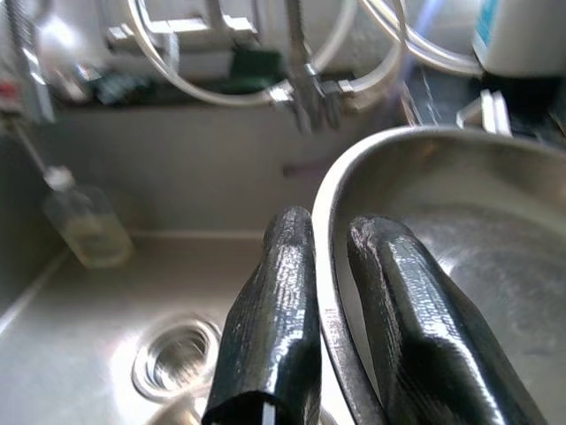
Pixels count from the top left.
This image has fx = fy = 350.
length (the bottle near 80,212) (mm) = 175
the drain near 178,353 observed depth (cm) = 44.2
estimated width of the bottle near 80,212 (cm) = 8.8
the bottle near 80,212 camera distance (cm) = 49.8
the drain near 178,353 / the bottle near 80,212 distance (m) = 0.242
